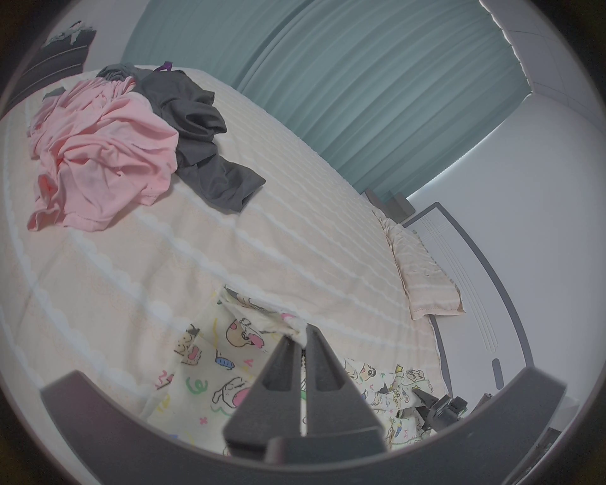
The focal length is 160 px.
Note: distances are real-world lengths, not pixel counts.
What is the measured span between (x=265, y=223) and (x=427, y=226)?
4.305 ft

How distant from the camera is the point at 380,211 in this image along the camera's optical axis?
3.814 ft

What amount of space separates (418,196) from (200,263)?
1741 millimetres

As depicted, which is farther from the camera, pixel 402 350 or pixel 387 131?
pixel 387 131

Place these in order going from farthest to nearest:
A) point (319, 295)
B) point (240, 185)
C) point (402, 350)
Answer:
point (402, 350), point (319, 295), point (240, 185)

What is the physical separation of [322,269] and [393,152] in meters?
1.401

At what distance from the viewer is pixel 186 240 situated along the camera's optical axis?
17.9 centimetres

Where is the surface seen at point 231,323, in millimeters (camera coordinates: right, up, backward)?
(-79, -90, -164)

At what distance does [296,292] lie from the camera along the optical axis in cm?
25.2

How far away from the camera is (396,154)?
1.194 metres

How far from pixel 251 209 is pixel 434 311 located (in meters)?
0.875

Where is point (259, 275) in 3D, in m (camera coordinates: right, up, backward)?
(-0.060, -0.046, -0.224)

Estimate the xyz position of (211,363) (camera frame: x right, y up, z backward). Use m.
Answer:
(-0.089, -0.119, -0.125)

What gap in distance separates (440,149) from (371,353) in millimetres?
1724

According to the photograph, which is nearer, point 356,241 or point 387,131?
point 356,241

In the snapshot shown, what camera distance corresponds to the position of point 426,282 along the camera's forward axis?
2.076ft

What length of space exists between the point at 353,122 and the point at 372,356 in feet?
4.652

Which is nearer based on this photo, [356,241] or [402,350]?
[402,350]

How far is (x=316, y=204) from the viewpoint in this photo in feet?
1.617

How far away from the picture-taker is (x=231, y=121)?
0.447 m

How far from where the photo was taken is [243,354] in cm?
15.2

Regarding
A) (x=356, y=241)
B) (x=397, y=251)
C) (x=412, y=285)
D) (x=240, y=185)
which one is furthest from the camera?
(x=397, y=251)

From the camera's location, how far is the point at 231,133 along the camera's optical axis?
39.4 centimetres
